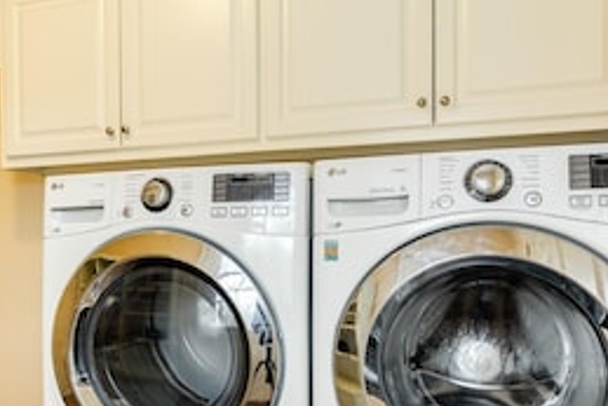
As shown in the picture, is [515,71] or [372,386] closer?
[372,386]

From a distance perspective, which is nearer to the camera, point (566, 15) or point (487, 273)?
point (487, 273)

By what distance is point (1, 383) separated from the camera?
248 centimetres

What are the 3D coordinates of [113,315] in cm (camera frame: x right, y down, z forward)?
(-47, 27, 148)

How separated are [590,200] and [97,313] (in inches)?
41.0

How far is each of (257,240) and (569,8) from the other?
0.99 m

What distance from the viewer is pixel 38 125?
2.04 metres

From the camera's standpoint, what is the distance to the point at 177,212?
1430mm

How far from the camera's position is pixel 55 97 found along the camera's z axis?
80.2 inches

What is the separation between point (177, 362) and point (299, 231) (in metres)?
0.45

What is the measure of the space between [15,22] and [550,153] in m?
1.70

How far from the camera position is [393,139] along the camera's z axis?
1.85m

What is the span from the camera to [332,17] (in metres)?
1.89

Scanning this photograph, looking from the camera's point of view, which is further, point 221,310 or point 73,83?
point 73,83

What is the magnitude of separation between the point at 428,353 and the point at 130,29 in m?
1.33

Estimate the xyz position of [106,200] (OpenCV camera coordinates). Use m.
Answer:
(-0.48, -0.01, 1.47)

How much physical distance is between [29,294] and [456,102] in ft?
5.82

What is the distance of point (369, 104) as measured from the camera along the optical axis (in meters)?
1.86

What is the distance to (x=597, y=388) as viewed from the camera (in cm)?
130

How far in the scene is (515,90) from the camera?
1.80m

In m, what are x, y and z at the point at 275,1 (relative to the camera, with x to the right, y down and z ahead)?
(-0.10, -0.58, 1.92)
